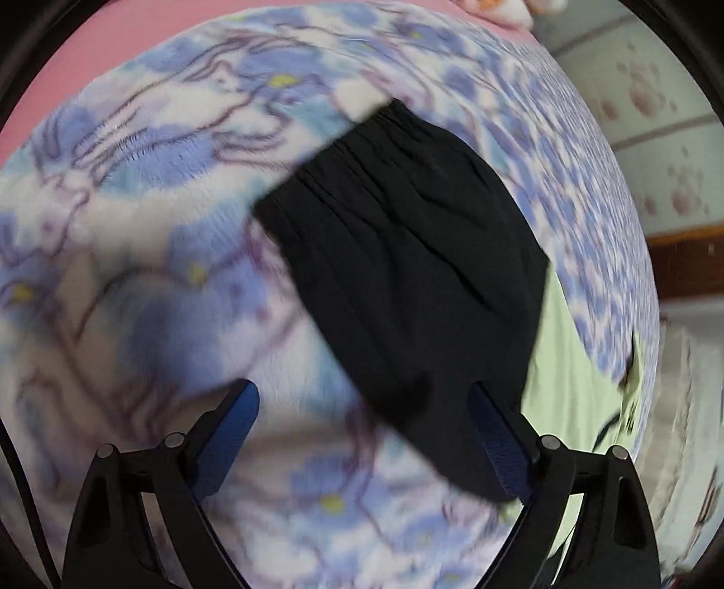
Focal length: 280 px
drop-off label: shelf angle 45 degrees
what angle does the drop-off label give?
the label gives 45 degrees.
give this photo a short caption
a black and pale green garment lies on floral bedding in front of a gripper.
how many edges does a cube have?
a cube has 12 edges.
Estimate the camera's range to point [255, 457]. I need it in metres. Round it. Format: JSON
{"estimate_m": 0.09}
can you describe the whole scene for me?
a black and light green piece of clothing is lying on a soft cloth printed with blue and purple flowers. two dark gripper fingers with blue pads reach in from the bottom. there's a pink area at the top left and a pale patterned surface at the top right.
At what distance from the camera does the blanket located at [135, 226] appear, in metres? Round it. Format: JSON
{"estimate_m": 0.07}
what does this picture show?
it shows a piece of dark clothing with a pale green part spread on a flowery cloth, with two gripper fingers at the bottom.
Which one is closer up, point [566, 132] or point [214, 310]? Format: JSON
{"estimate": "point [214, 310]"}
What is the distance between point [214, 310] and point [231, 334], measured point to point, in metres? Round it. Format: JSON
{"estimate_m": 0.01}
